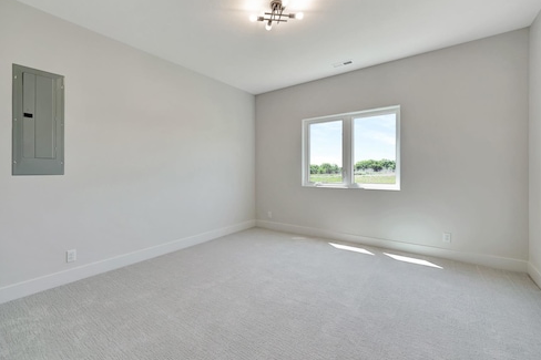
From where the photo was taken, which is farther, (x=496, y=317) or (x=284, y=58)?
(x=284, y=58)

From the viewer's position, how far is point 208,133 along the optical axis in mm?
4133

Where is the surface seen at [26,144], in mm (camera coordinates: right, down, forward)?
(-2258, -328, 2145)

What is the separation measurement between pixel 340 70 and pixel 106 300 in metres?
4.19

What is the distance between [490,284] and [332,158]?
2461mm

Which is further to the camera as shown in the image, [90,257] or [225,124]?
[225,124]

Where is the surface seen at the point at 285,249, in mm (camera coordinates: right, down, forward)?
(184, 997, 3789)

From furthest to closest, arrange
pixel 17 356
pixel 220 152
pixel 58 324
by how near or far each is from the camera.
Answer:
pixel 220 152 → pixel 58 324 → pixel 17 356

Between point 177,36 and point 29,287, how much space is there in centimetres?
295

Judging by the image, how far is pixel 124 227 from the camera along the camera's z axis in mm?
2974

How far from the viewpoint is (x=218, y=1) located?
7.34ft

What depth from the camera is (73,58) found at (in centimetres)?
246

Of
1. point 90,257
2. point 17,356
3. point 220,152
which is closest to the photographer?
point 17,356

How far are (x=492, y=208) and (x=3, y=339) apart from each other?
4.77 m

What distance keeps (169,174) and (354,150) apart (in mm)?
2894

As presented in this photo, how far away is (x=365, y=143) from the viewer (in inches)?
164

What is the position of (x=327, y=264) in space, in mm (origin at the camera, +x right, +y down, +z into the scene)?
(668, 1019, 3264)

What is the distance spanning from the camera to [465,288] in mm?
2736

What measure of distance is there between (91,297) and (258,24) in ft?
10.3

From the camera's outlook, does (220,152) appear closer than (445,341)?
No

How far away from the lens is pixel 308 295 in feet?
8.13

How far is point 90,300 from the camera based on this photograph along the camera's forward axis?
2.19 meters

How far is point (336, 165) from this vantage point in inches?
175
